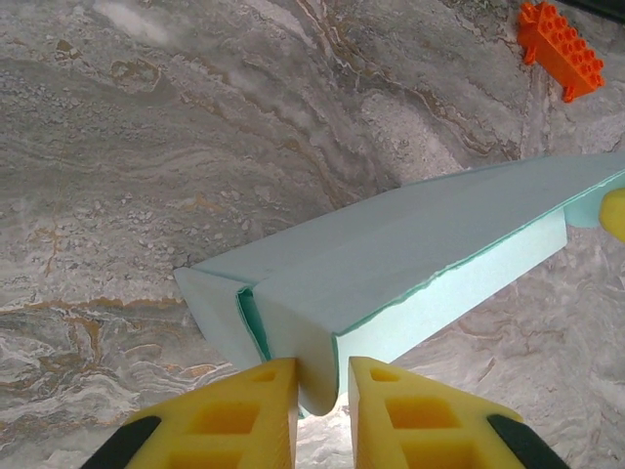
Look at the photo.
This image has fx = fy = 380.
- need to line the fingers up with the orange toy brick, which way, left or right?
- That's right.
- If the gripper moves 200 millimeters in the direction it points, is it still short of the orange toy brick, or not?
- yes
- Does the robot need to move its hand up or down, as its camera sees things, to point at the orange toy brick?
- It's up.
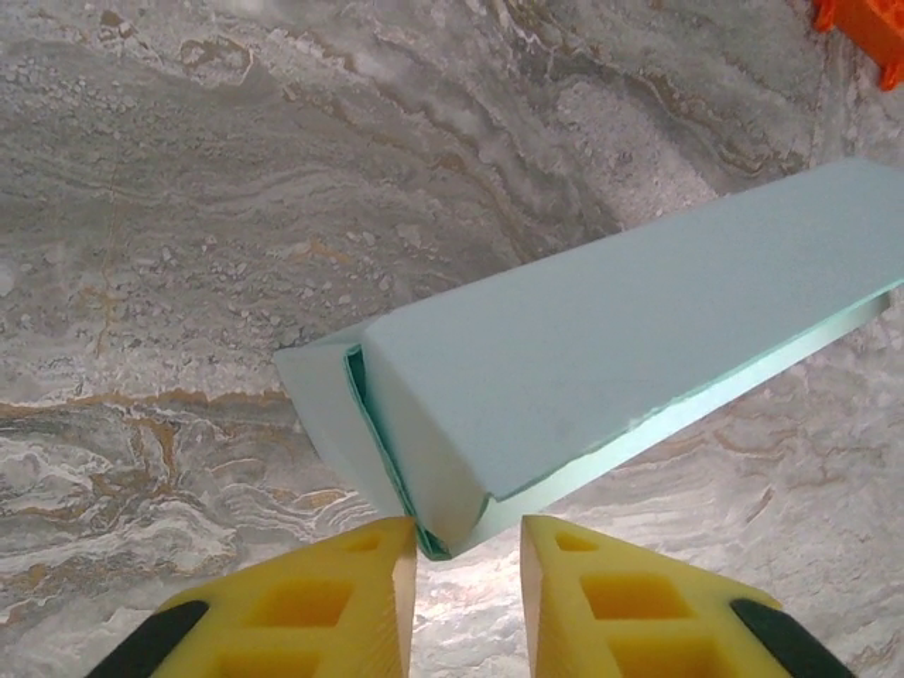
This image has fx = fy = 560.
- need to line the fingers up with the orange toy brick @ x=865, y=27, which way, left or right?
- That's right.
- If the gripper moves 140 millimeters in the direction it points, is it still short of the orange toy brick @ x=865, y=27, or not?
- yes
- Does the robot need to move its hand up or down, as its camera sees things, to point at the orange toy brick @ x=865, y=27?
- It's up.
